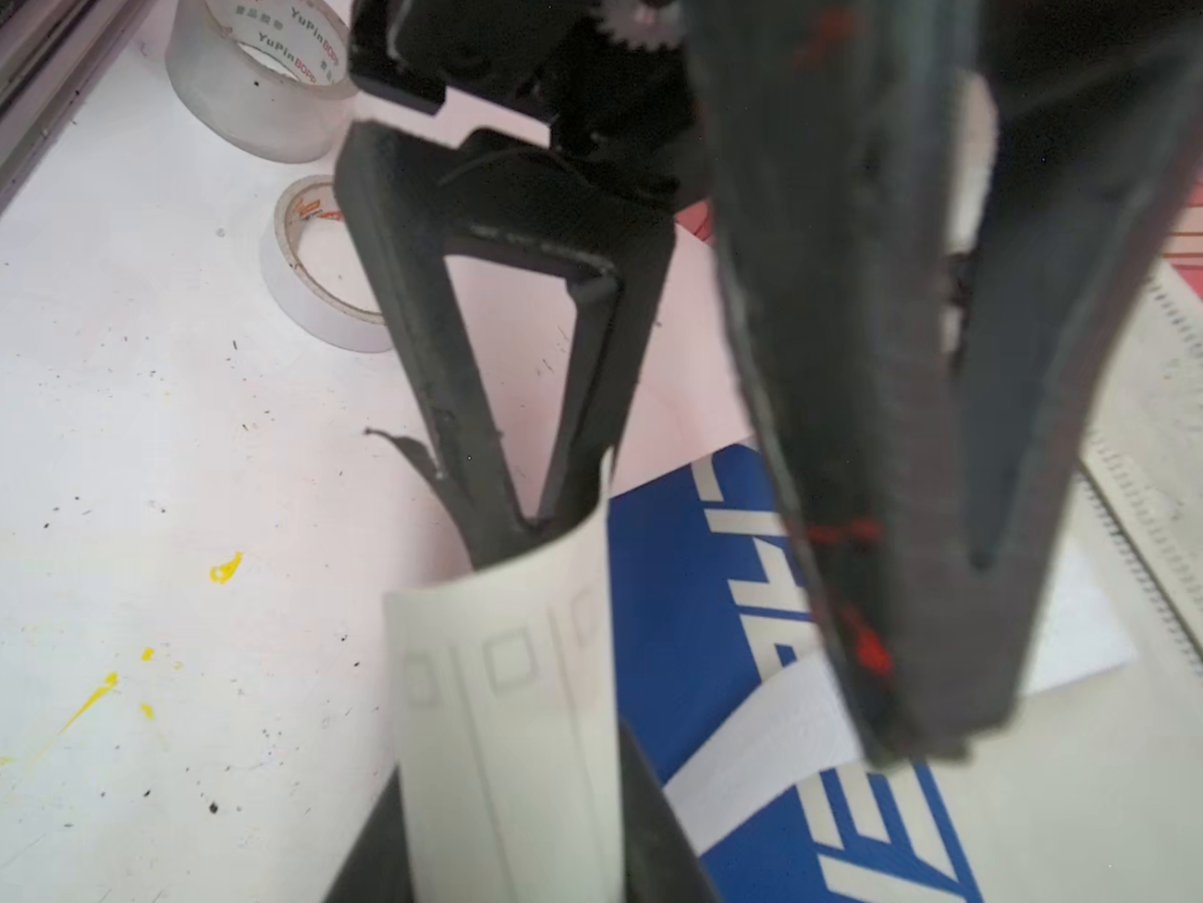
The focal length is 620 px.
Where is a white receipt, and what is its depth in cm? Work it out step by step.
Pixel: (552, 855)
Edges: (395, 740), (616, 728)
Span in the image = √((616 − 395)² + (740 − 728)²) = 221 px
Actual span ≈ 2.6 cm
Distance from the camera = focal length × actual span ÷ span in the image = 620 × 2.6 ÷ 221 = 7.3 cm
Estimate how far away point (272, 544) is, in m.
0.261
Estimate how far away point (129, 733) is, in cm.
20.6
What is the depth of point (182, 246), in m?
0.298
